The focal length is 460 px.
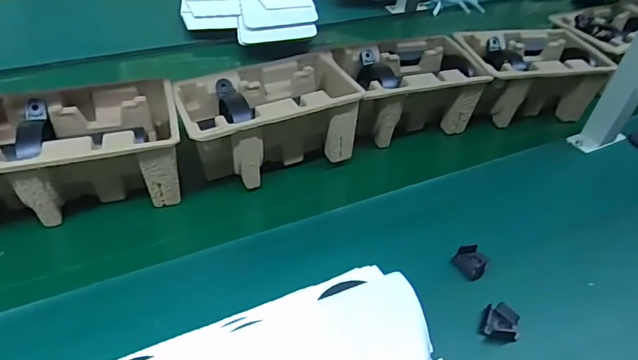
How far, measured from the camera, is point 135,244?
1.847 feet

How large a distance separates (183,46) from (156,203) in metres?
0.481

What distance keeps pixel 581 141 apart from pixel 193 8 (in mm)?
780

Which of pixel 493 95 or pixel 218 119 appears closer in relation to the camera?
pixel 218 119

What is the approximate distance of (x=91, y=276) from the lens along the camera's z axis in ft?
1.788

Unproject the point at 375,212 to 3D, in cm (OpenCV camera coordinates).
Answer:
(7.9, 4.5, 63.0)

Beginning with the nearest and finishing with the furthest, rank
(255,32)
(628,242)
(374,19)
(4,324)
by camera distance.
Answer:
(4,324) < (628,242) < (255,32) < (374,19)

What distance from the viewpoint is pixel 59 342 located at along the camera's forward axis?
0.443 metres

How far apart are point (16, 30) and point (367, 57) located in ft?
2.559

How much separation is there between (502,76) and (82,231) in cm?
61.3

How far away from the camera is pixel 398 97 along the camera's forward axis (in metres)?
0.638

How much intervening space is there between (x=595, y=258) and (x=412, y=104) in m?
0.339

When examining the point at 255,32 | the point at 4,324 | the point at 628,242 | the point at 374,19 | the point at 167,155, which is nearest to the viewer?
the point at 4,324

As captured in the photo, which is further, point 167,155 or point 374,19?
point 374,19

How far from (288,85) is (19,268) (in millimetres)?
402

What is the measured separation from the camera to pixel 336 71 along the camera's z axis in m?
0.648

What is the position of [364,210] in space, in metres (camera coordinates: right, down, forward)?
(0.062, 0.041, 0.620)

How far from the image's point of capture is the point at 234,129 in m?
0.531

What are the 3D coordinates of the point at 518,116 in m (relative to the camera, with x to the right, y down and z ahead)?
(0.330, -0.105, 0.756)

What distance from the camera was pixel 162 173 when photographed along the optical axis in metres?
0.540

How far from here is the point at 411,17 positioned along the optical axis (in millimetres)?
1114

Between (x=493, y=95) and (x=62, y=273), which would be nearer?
(x=62, y=273)

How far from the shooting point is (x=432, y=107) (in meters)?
0.710
